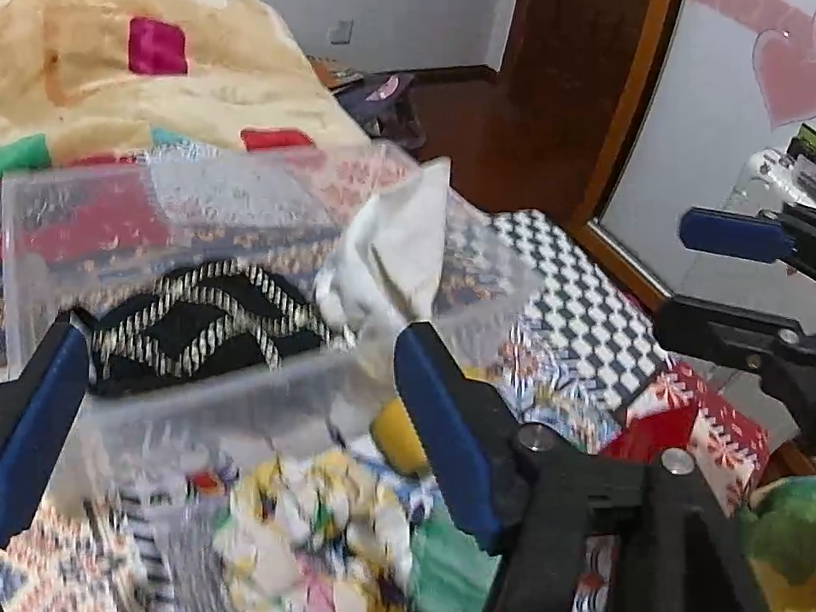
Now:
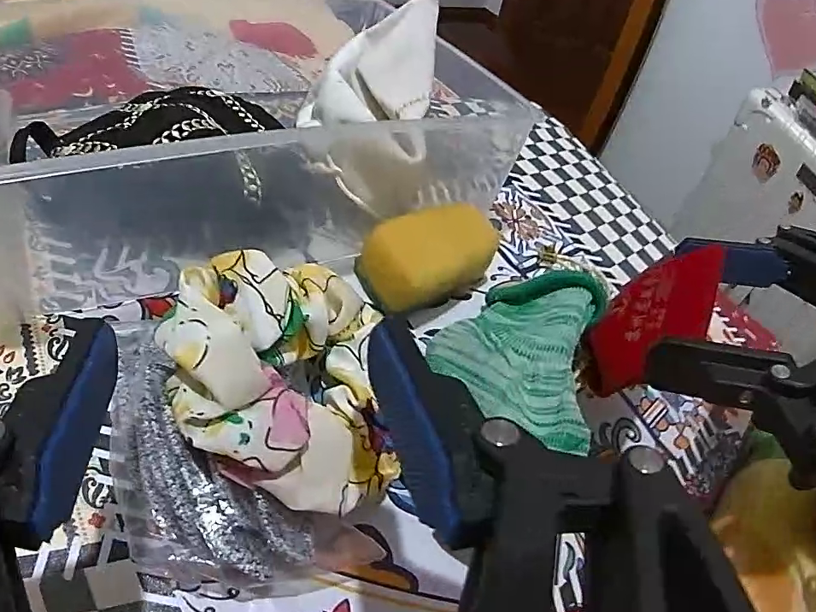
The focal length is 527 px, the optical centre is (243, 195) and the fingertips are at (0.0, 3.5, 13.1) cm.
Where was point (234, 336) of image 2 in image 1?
[276, 543]
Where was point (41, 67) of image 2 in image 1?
[64, 211]
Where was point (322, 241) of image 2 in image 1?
[341, 404]
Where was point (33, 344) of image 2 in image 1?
[96, 519]
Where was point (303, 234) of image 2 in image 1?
[325, 399]
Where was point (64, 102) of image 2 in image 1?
[91, 254]
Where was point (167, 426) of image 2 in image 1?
[222, 601]
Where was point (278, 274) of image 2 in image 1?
[307, 478]
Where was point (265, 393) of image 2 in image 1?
[300, 581]
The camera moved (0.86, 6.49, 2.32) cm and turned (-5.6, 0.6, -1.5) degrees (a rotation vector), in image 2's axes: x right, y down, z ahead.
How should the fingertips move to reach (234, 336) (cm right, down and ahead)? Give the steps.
Match in image 1: (276, 543)
Lens distortion: too large to triangulate
Depth by eye ≈ 13.1 cm
Right of the camera = (x - centre x) · depth / focal length = (234 - 243) · 13.1 / 527 = -0.2 cm
Down from the camera = (y - centre y) · depth / focal length = (336 - 195) · 13.1 / 527 = 3.5 cm
From the fingertips = (right, down, depth) - fingertips = (-0.2, 3.5, 13.1) - (0.0, 3.5, 13.1) = (-0.2, 0.0, 0.0) cm
Would the fingertips close on that exact spot? yes
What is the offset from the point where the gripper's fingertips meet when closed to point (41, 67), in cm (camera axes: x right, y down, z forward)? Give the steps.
Match in image 1: (64, 211)
Lens distortion: too large to triangulate
Depth by eye ≈ 28.3 cm
Right of the camera ≈ -11.7 cm
Down from the camera ≈ -7.4 cm
From the fingertips = (right, down, depth) - fingertips = (-11.7, -7.4, 28.3) - (0.0, 3.5, 13.1) = (-11.7, -10.9, 15.2) cm
Would the fingertips close on that exact spot? no
